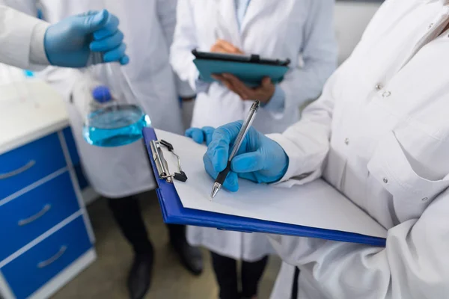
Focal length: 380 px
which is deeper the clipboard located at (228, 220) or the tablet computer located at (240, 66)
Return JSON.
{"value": "tablet computer"}
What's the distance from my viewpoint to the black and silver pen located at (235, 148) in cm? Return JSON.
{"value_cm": 53.4}
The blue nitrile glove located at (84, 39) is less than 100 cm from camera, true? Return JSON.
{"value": true}
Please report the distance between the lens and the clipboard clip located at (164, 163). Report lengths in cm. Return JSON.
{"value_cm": 50.1}
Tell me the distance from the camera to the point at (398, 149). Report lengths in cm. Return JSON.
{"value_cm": 51.6}
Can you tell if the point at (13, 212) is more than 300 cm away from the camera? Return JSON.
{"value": false}
